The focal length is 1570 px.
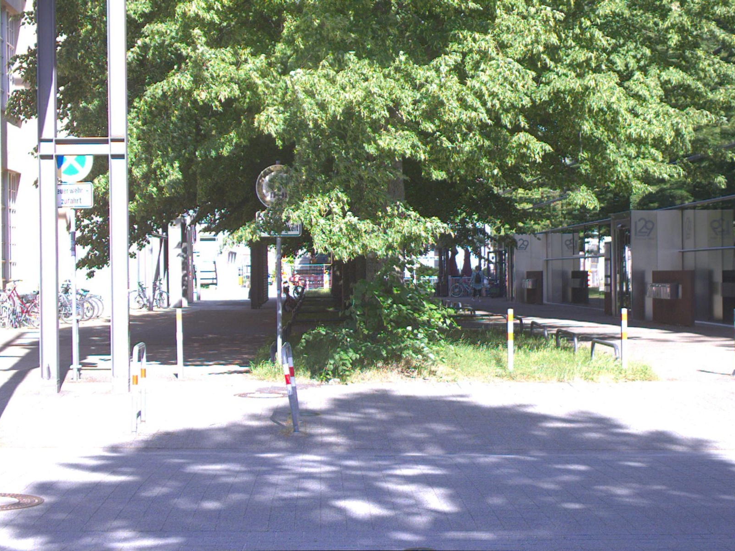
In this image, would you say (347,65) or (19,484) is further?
(347,65)

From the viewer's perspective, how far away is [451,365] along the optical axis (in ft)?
69.3

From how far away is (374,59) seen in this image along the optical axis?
1888 cm

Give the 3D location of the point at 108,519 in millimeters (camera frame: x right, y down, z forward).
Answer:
(-1646, 1538, 10012)

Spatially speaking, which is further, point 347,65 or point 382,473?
point 347,65

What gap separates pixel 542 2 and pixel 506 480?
8810 mm

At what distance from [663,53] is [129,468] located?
13.7 m

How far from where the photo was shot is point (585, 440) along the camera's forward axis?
15246 millimetres

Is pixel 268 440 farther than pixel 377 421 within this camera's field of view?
No

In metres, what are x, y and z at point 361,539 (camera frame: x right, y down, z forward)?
(-0.04, 1.58, 9.45)

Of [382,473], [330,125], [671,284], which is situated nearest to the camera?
[382,473]

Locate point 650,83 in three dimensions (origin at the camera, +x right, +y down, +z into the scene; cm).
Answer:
(407, -274, 2260)

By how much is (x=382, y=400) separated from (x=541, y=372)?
3.27 m

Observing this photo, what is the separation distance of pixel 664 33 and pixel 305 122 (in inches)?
354

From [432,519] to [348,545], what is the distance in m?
1.09

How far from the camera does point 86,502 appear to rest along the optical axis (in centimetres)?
1068

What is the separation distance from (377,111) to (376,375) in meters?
4.57

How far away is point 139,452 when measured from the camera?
14409 mm

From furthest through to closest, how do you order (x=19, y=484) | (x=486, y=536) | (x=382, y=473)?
(x=382, y=473)
(x=19, y=484)
(x=486, y=536)

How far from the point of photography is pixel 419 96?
1783 cm

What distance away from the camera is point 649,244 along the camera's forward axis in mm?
38368

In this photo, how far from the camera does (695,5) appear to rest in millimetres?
23360

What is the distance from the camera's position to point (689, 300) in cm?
3544
